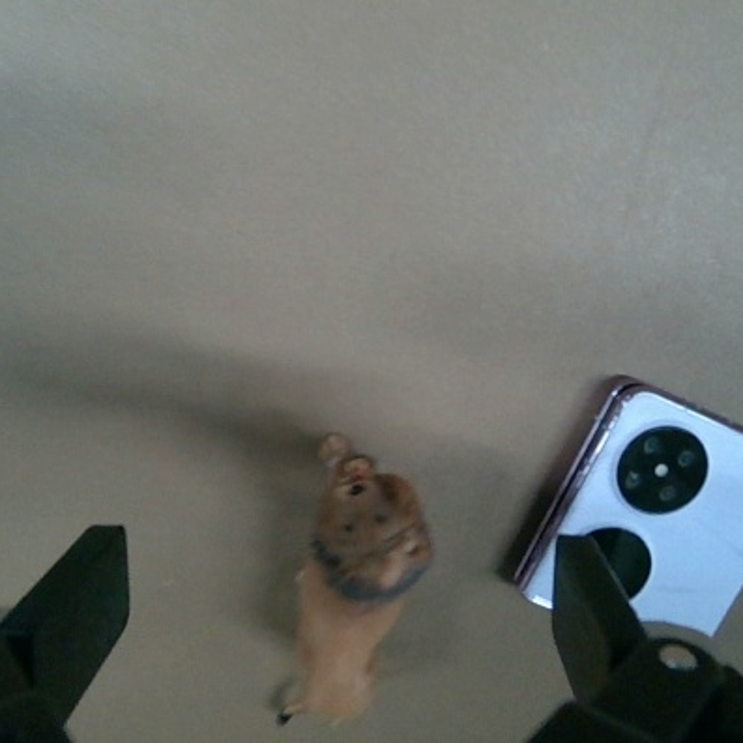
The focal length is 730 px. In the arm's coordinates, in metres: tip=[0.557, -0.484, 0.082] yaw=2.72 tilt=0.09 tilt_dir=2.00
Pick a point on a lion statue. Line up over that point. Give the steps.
Lion statue: at (365, 541)
Going straight down, the gripper lands at: (341, 507)
Gap right in the picture ≈ 0.006 m
Gap up in the picture ≈ -0.007 m
Picture right, in the arm's axes = (cos(yaw), sin(yaw)) = (cos(2.72), sin(2.72)) = (-0.912, 0.409)
Picture up, in the arm's axes = (-sin(yaw), cos(yaw)) = (-0.409, -0.912)
Move = gap right · picture right + gap up · picture up = 0.006 · (-0.912, 0.409) + (-0.007) · (-0.409, -0.912) = (-0.003, 0.009) m
Goal = tip + move = (0.557, -0.484) + (-0.003, 0.009) = (0.554, -0.475) m
Distance to move = √((-0.003)² + 0.009²) = 0.009 m
Already lined up (within 0.02 m)? 0.009 < 0.02, so yes
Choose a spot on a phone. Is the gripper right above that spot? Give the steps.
Phone: at (680, 502)
Going straight down, the gripper lands at: (341, 507)
Gap right in the picture ≈ 0.116 m
Gap up in the picture ≈ -0.021 m
Picture right, in the arm's axes = (cos(yaw), sin(yaw)) = (cos(2.72), sin(2.72)) = (-0.912, 0.409)
Picture up, in the arm's axes = (-sin(yaw), cos(yaw)) = (-0.409, -0.912)
Move = gap right · picture right + gap up · picture up = 0.116 · (-0.912, 0.409) + (-0.021) · (-0.409, -0.912) = (-0.097, 0.067) m
Goal = tip + move = (0.557, -0.484) + (-0.097, 0.067) = (0.460, -0.417) m
Distance to move = √((-0.097)² + 0.067²) = 0.118 m
Lined up (within 0.02 m)? 0.118 ≥ 0.02, so no
